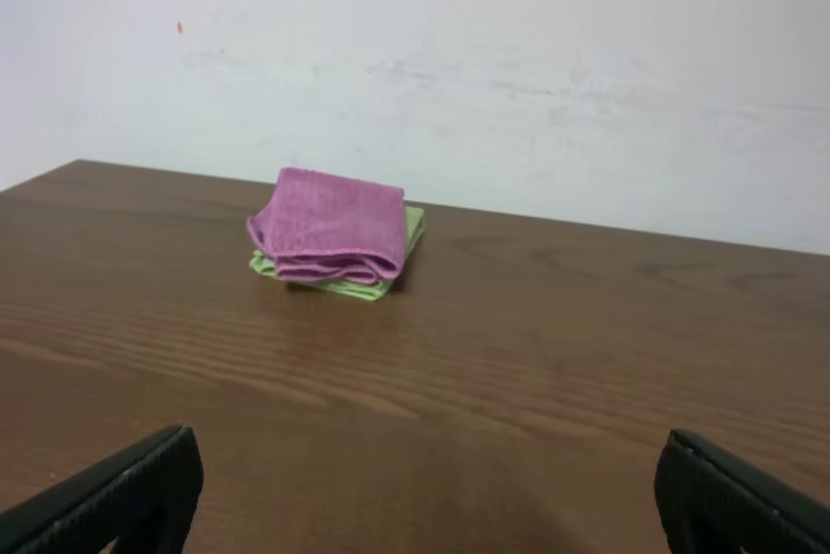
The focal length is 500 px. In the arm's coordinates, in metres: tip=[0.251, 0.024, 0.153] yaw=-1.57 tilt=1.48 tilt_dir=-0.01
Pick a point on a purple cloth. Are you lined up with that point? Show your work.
Purple cloth: pixel (331, 225)
Where the gripper would land, going straight down: below the picture
Error right in the picture ~ -0.072 m
Error up in the picture ~ 0.323 m
Picture right, in the arm's axes = (cos(yaw), sin(yaw)) = (cos(-1.57), sin(-1.57)) = (0.001, -1.000)
Picture up, in the arm's axes = (-sin(yaw), cos(yaw)) = (1.000, 0.001)
Move = error right * picture right + error up * picture up = -0.072 * (0.001, -1.000) + 0.323 * (1.000, 0.001) = (0.323, 0.072) m
New position = tip + move = (0.251, 0.024) + (0.323, 0.072) = (0.574, 0.096) m
Length of the move = sqrt(0.323**2 + 0.072**2) = 0.331 m
Lined up (within 0.02 m)? 0.331 >= 0.02, so no
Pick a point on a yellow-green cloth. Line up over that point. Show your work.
Yellow-green cloth: pixel (345, 285)
Where the gripper would land, going straight down: below the picture
Error right in the picture ~ -0.058 m
Error up in the picture ~ 0.308 m
Picture right, in the arm's axes = (cos(yaw), sin(yaw)) = (cos(-1.57), sin(-1.57)) = (0.001, -1.000)
Picture up, in the arm's axes = (-sin(yaw), cos(yaw)) = (1.000, 0.001)
Move = error right * picture right + error up * picture up = -0.058 * (0.001, -1.000) + 0.308 * (1.000, 0.001) = (0.308, 0.058) m
New position = tip + move = (0.251, 0.024) + (0.308, 0.058) = (0.559, 0.082) m
Length of the move = sqrt(0.308**2 + 0.058**2) = 0.313 m
Lined up already (within 0.02 m)? 0.313 >= 0.02, so no
